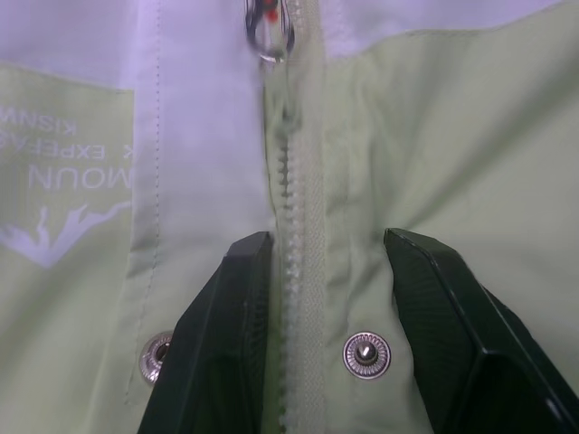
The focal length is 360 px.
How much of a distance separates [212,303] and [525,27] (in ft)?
0.397

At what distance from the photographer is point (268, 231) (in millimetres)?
93

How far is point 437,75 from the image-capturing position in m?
0.106

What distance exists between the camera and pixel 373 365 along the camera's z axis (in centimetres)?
8.1

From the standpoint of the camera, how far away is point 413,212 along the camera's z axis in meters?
0.098

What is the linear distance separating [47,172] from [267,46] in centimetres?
7.6

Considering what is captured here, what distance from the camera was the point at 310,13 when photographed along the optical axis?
114mm

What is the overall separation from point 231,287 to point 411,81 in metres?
0.080

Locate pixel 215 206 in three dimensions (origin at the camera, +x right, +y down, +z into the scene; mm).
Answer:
(-21, -3, 100)

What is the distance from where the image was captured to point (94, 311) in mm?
92

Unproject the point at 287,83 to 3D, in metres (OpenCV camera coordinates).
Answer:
(-0.001, -0.042, 0.109)

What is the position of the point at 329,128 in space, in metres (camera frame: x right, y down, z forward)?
(0.012, -0.026, 0.104)

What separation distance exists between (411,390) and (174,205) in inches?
2.95

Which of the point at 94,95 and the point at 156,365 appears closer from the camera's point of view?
the point at 156,365

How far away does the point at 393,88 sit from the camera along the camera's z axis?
10.4 centimetres

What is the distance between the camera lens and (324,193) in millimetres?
98

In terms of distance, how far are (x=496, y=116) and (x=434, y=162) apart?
2.2 cm

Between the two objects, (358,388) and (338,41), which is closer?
(358,388)

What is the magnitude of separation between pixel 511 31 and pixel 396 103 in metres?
0.044

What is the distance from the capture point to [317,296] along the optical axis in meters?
0.090

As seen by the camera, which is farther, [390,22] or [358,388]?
[390,22]
